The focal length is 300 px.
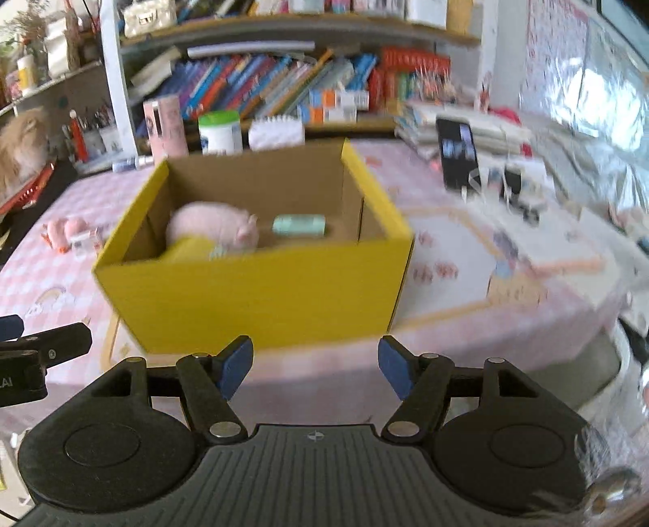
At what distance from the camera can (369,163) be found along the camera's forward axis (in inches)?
22.97

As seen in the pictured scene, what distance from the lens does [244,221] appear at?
0.325m

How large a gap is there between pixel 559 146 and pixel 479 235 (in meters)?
0.904

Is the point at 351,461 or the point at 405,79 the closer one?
the point at 351,461

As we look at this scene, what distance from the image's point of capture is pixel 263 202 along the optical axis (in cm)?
39.3

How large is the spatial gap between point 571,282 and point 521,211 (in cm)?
16.8

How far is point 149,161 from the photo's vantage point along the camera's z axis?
0.605 meters

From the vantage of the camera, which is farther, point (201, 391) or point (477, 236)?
point (477, 236)

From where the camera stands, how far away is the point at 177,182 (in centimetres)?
35.0

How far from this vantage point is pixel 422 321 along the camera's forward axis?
293 mm

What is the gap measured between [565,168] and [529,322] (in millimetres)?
1016

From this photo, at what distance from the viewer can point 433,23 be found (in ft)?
1.662

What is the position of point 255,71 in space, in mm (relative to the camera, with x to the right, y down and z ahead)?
(-140, -484, 621)

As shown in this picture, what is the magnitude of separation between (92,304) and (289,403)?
26.6cm

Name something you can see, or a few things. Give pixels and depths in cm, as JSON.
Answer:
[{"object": "mint case", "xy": [298, 225], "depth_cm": 38.3}, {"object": "pink plush", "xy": [213, 229], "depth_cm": 30.3}]

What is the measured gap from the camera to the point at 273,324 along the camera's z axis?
0.792ft

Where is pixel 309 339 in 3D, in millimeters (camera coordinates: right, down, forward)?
(-3, 62, 263)

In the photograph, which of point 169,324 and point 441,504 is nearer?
point 441,504
